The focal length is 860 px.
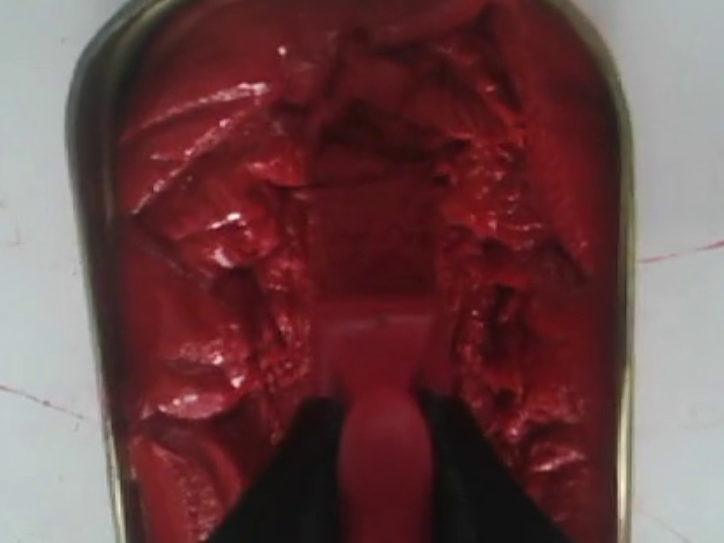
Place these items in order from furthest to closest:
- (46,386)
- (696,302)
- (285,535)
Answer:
(46,386), (696,302), (285,535)

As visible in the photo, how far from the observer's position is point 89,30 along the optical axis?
6.15 inches

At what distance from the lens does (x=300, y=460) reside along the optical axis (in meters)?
0.10

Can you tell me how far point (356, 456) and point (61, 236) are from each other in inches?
3.82

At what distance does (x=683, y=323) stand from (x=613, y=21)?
52 millimetres

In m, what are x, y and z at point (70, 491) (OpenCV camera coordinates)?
(-0.061, 0.046, 0.183)

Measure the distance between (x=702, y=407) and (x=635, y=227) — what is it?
33mm

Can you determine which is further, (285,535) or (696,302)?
(696,302)

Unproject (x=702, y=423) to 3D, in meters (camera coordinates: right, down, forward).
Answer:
(0.058, 0.026, 0.149)

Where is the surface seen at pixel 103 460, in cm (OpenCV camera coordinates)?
(-5.3, 3.8, 17.9)

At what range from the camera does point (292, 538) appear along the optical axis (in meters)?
0.08

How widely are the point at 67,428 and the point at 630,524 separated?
0.366 feet

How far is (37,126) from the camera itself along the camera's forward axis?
6.43 inches

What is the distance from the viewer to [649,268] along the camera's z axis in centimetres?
14.4

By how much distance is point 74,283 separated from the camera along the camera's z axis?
0.559 feet

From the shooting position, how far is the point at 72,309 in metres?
0.17

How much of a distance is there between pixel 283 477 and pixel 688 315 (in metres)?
0.08

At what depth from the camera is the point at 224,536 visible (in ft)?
0.28

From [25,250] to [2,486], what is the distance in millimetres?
53

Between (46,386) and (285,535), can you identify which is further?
(46,386)

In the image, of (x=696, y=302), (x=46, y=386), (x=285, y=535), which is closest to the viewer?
(x=285, y=535)

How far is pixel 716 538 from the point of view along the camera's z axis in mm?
154
